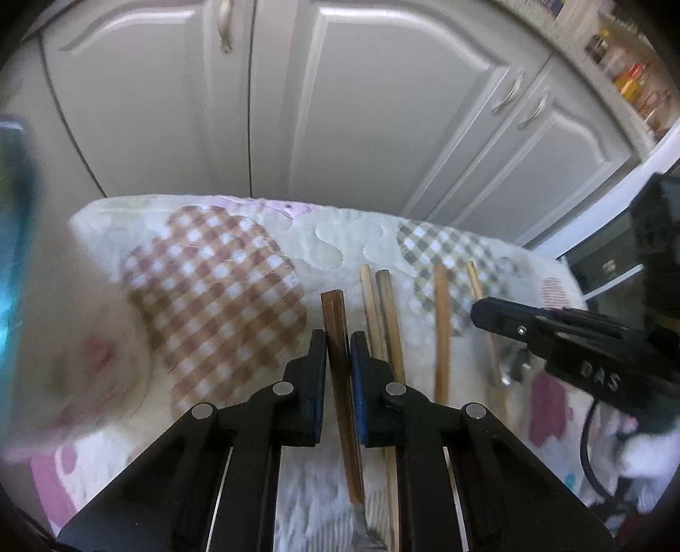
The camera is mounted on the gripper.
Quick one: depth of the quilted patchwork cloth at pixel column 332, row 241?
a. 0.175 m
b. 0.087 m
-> a
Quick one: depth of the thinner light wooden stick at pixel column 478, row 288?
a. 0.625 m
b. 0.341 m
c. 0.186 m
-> c
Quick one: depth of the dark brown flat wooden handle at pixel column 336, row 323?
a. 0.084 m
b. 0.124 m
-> b
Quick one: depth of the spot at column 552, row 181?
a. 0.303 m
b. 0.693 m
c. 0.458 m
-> c
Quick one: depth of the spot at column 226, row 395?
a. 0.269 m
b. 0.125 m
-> b
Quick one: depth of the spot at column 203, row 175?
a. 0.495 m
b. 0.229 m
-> a
